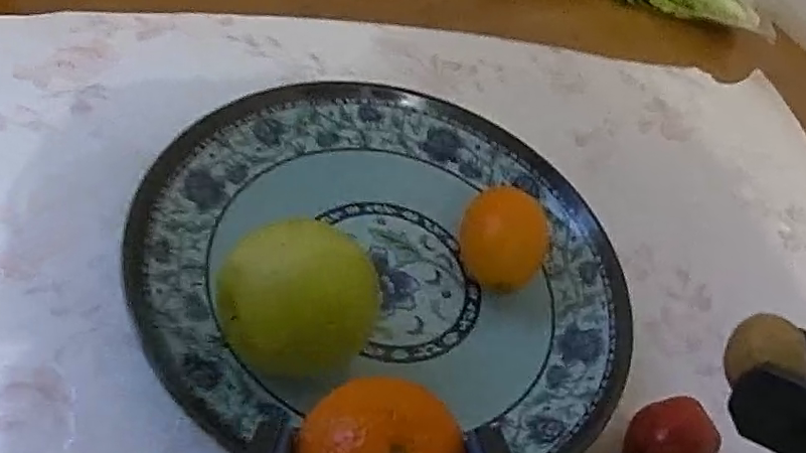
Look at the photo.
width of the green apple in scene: 4.7 cm
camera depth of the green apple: 15.8 cm
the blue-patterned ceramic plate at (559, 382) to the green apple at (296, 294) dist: 9.5 cm
